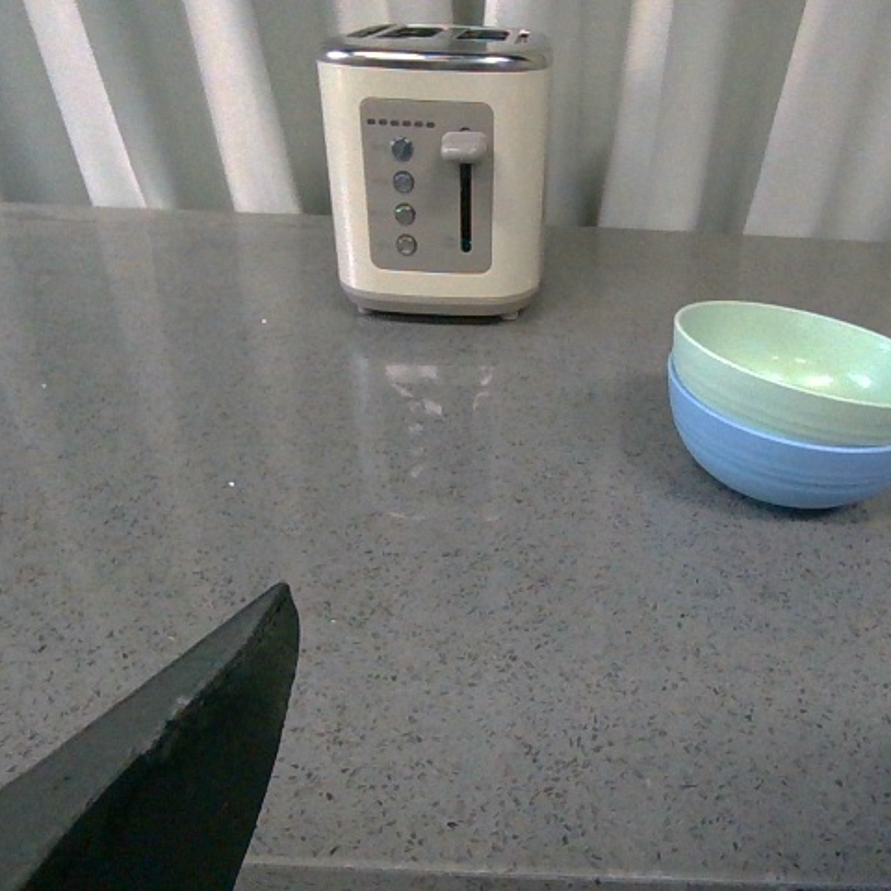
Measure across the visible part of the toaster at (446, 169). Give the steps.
Actual size ≈ 14.4 cm
Opposite edges: (329, 166), (544, 173)
Size in pixels = √((544 - 329)² + (173 - 166)²) = 215 px
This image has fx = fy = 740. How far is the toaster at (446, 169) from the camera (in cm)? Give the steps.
Depth = focal length · actual size / size in pixels = 740 · 14.4 / 215 = 49.6 cm
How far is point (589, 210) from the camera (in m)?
0.794
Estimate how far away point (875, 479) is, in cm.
34.0
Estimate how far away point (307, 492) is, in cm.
37.3
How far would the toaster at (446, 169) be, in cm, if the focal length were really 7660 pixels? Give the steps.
Depth = focal length · actual size / size in pixels = 7660 · 14.4 / 215 = 513.0 cm
